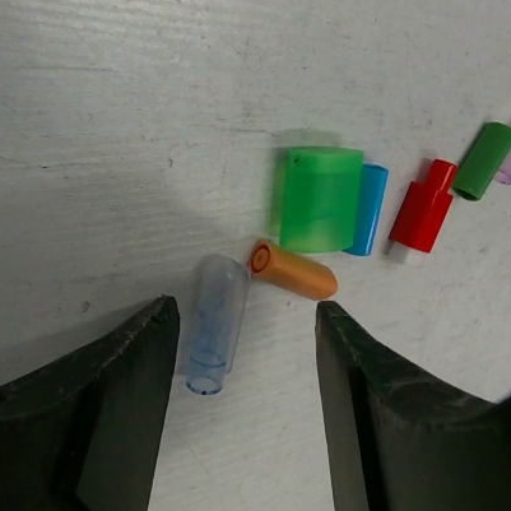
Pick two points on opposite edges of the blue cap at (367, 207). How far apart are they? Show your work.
True size ≈ 3.1 cm
Opposite edges: (357, 256), (377, 166)
Apparent size = √((377 − 357)² + (256 − 166)²) = 92 px
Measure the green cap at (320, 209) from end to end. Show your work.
True size ≈ 3.1 cm
Opposite edges: (316, 251), (326, 148)
Apparent size = √((326 − 316)² + (251 − 148)²) = 103 px
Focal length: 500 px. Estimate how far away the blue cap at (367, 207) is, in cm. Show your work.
Distance = focal length × true size / apparent size = 500 × 3.1 / 92 = 16.8 cm
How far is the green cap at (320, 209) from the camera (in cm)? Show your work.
Distance = focal length × true size / apparent size = 500 × 3.1 / 103 = 15.0 cm
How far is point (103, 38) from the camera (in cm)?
11.7
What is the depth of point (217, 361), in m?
0.158
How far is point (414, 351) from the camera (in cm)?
22.6
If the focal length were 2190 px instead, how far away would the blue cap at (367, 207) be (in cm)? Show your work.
Distance = focal length × true size / apparent size = 2190 × 3.1 / 92 = 73.8 cm
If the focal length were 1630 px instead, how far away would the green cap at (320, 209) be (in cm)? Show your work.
Distance = focal length × true size / apparent size = 1630 × 3.1 / 103 = 49.1 cm
